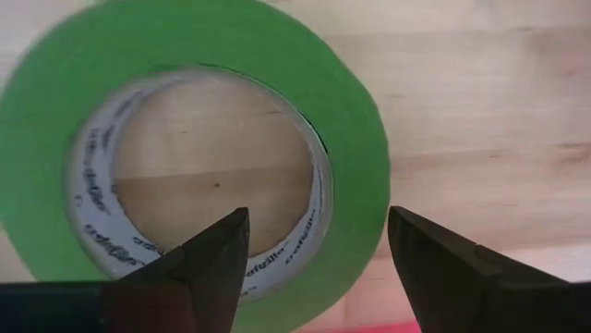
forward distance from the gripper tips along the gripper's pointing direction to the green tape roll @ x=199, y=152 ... 1.1 cm
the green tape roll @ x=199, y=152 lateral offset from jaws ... 4.5 cm left
